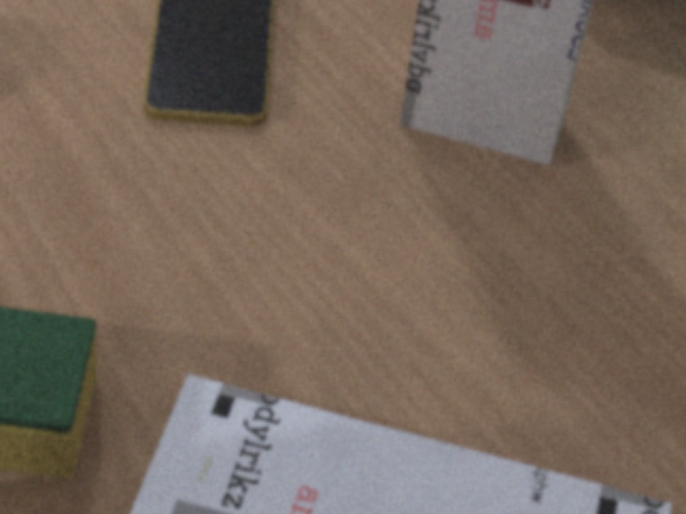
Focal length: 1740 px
**Question:** From this vantage point, how far off is the spot at pixel x=162, y=481? Give it in centimetres. Tell me briefly.
**Answer:** That's 77.5 cm.

**Question:** Compute the norm of the vector from the spot at pixel x=162, y=481 to the spot at pixel x=572, y=26. Give it in centimetres. Tell me briefly.
**Answer:** Around 31.2 cm.

**Question:** Not the pixel distance, the real one: how far is the spot at pixel x=153, y=45 from the spot at pixel x=621, y=211? Give it in centimetres. Tell me briefly.
**Answer:** It comes to 27.6 cm.

